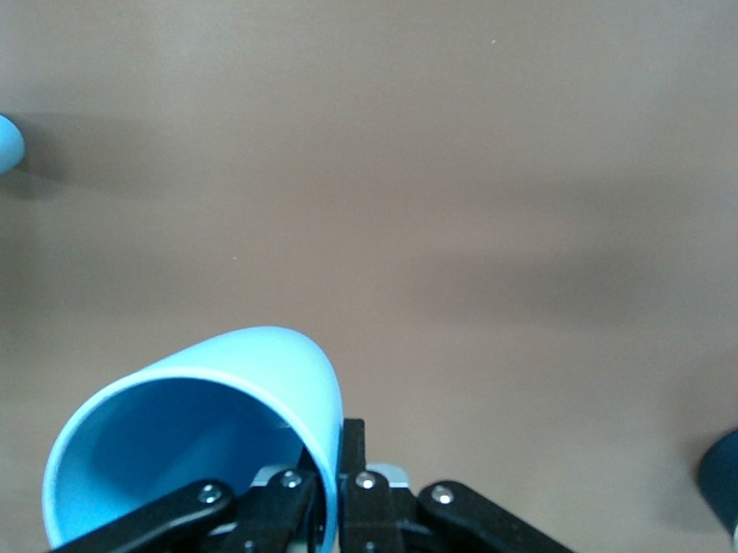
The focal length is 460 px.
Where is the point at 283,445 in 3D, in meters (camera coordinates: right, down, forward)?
(-0.041, 0.080, 0.219)

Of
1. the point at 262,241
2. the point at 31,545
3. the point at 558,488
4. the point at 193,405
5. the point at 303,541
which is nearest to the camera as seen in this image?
the point at 303,541

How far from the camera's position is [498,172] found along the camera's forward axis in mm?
454

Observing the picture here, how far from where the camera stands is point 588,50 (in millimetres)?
407

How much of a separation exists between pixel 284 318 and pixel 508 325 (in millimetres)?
256

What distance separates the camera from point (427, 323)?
1.721 feet

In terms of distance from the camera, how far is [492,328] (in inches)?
20.53

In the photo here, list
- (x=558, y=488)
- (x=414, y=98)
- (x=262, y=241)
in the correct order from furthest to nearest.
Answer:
(x=558, y=488) > (x=262, y=241) > (x=414, y=98)

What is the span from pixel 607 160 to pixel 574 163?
0.031 m

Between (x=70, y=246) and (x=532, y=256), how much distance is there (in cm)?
51.1

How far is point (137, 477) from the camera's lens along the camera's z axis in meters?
0.165

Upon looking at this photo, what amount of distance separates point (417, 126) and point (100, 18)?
311 mm

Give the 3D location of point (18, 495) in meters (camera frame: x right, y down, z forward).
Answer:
(-0.524, 0.327, 0.685)

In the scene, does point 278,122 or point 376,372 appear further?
point 376,372

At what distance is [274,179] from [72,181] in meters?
0.221

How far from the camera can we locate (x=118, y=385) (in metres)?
0.125

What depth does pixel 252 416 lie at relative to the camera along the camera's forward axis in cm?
22.6

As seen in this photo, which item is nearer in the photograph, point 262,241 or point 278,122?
point 278,122

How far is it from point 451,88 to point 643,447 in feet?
1.622

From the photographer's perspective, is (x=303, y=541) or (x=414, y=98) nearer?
(x=303, y=541)

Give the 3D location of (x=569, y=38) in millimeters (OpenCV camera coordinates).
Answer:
(177, -210, 405)

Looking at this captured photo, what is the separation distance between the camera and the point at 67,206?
0.501 meters

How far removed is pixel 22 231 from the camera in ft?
1.696
